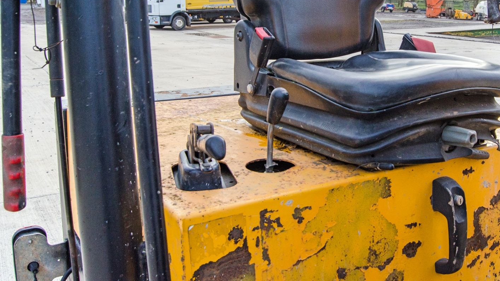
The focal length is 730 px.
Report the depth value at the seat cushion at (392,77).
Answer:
approx. 1.37 meters
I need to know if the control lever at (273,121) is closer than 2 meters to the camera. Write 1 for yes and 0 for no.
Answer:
1
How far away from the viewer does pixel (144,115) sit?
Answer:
approx. 1.07 meters
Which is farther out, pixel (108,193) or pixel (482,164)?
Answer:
pixel (482,164)
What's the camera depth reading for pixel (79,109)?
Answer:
approx. 1.21 meters
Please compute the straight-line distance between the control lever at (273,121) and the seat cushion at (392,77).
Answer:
approx. 0.24 meters
